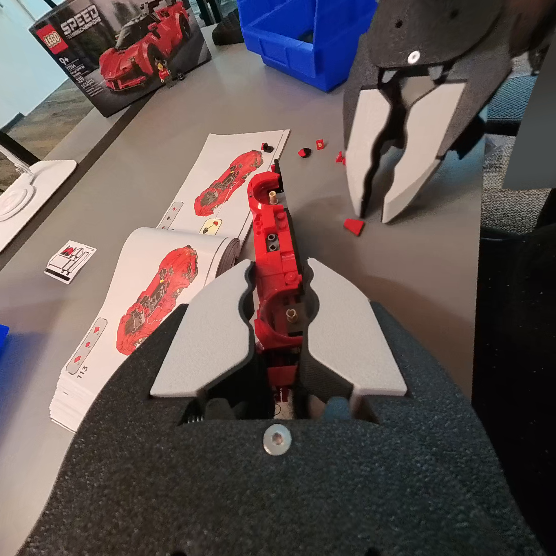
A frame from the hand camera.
- Which object lies further away from the lens, the open white instruction booklet at (x=156, y=270) or the surface at (x=193, y=36)?
- The surface at (x=193, y=36).
- Depth of the surface at (x=73, y=45) from the viewer?
- Roughly 41.0 centimeters.
- Tell me which of the surface at (x=39, y=119) and the surface at (x=153, y=392) sits nearer to the lens.
- The surface at (x=153, y=392).
- Where along the depth axis is the surface at (x=62, y=403), counting from the camera?
- Roughly 20.8 centimeters.
- How big is the depth gap between the surface at (x=108, y=295) and the surface at (x=286, y=276)?
- Roughly 11.5 centimeters.
